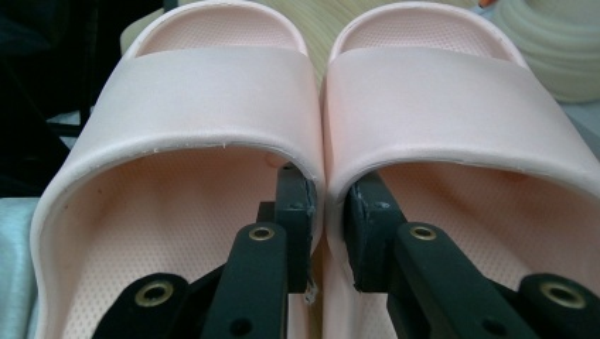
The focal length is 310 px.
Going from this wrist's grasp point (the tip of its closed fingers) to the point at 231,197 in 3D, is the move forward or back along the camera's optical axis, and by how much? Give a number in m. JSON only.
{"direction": "forward", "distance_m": 0.064}

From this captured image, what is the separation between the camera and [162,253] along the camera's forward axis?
0.157 metres

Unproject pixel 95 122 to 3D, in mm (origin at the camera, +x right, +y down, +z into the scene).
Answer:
(-64, -15, 96)

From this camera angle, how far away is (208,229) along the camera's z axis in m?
0.168

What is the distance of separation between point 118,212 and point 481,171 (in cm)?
18.4

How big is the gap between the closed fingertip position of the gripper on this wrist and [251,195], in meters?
0.074

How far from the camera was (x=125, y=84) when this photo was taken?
111mm

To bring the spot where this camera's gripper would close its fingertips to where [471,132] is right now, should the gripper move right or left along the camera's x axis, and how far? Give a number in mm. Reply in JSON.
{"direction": "right", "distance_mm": 39}

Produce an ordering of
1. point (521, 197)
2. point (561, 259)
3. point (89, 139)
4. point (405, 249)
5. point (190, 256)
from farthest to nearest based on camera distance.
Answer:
point (190, 256) → point (521, 197) → point (561, 259) → point (89, 139) → point (405, 249)

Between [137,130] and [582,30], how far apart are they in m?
0.207

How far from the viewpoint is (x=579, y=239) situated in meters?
0.109

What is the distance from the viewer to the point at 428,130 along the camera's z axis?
0.288ft

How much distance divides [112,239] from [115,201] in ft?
0.059

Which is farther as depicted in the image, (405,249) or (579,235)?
(579,235)

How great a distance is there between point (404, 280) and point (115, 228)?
0.136m

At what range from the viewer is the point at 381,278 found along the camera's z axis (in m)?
0.080

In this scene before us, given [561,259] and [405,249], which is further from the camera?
[561,259]

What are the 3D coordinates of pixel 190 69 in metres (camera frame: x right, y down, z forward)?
(-0.040, -0.037, 0.113)

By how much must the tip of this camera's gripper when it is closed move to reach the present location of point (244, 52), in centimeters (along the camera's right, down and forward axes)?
(-3.1, -5.4, 1.3)

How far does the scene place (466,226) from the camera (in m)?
0.158

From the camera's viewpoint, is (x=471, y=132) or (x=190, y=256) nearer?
(x=471, y=132)

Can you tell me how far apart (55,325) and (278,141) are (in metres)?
0.101

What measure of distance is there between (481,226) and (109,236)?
182 millimetres

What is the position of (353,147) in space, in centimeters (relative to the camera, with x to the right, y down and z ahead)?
(1.7, -0.7, 9.5)

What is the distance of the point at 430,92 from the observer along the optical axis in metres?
0.102

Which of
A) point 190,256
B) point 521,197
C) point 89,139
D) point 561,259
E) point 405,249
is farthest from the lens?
point 190,256

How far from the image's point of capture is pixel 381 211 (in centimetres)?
7.6
